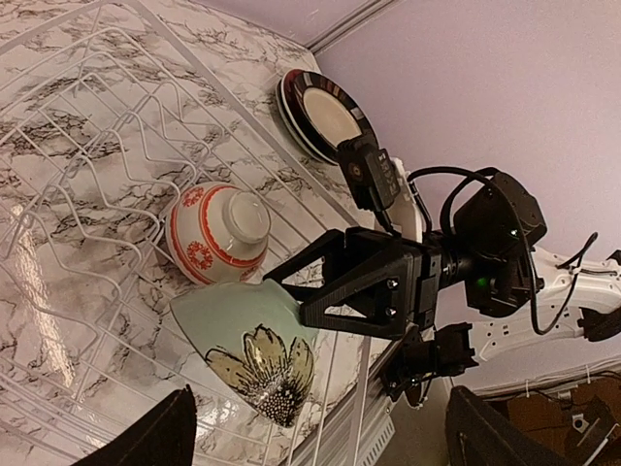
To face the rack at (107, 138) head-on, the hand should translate 21.8 cm left and 6.5 cm up.
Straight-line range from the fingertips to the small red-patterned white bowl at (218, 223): 21.1 cm.
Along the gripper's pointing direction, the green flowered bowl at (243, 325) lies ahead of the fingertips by 7.5 cm.
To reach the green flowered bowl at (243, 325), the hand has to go left.
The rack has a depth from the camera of 28.0 cm.
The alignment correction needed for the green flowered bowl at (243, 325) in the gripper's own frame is 4.2 cm left and 2.8 cm down.
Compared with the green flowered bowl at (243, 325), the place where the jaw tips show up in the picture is lower.
